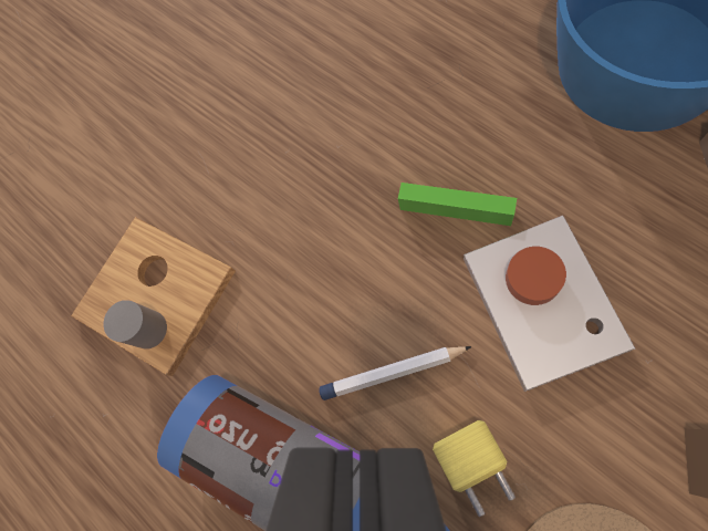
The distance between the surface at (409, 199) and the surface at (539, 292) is 10.0 cm.
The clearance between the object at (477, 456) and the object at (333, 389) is 3.8 cm.
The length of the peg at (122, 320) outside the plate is 3.1 cm.
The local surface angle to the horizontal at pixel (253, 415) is 49°.
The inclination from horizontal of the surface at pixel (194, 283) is 0°.
